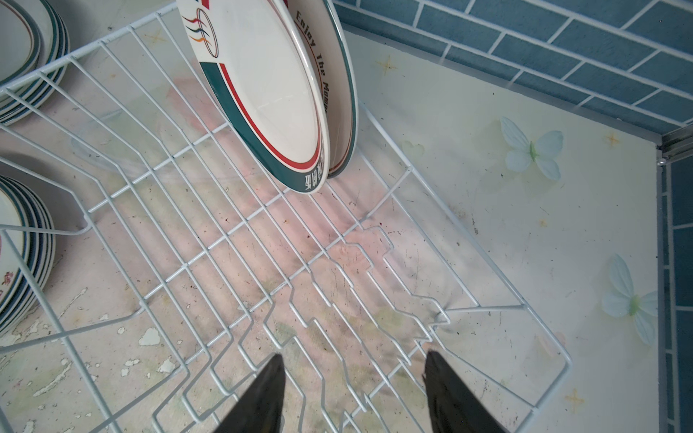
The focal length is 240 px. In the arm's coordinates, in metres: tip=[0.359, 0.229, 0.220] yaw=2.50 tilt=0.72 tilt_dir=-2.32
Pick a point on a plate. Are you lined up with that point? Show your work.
Plate: pixel (249, 48)
Spot straight below the gripper: (334, 316)
Gap right in the picture ≈ -0.086 m
Gap up in the picture ≈ 0.233 m
Picture right, in the arm's axes = (cos(yaw), sin(yaw)) = (cos(2.50), sin(2.50)) = (-0.801, 0.598)
Picture up, in the arm's axes = (-sin(yaw), cos(yaw)) = (-0.598, -0.801)
Move = gap right × picture right + gap up × picture up = -0.086 × (-0.801, 0.598) + 0.233 × (-0.598, -0.801) = (-0.070, -0.238) m
Goal = tip + move = (0.359, 0.229) + (-0.070, -0.238) = (0.289, -0.009) m
Length of the move = √((-0.070)² + (-0.238)²) = 0.248 m
Lined up (within 0.02 m)? 0.248 ≥ 0.02, so no
